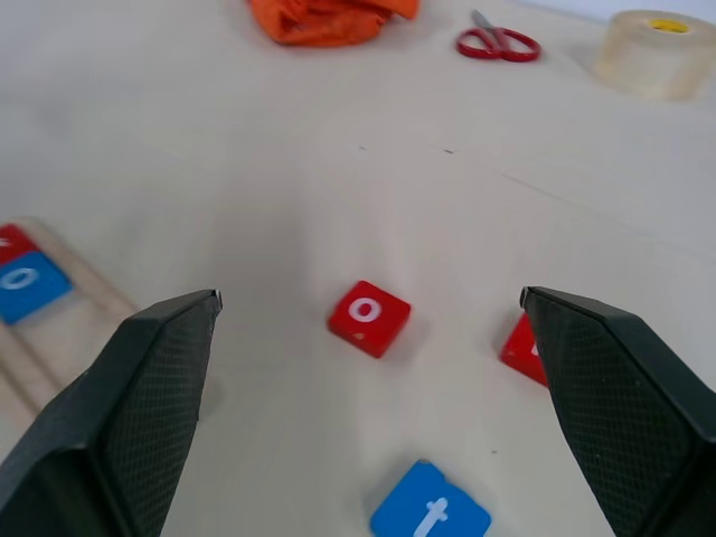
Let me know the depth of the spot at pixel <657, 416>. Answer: 6.1 centimetres
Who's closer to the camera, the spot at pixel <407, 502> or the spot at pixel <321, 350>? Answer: The spot at pixel <407, 502>
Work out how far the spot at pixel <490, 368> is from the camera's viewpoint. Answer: 20.0 centimetres
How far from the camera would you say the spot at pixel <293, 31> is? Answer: 45.3 centimetres
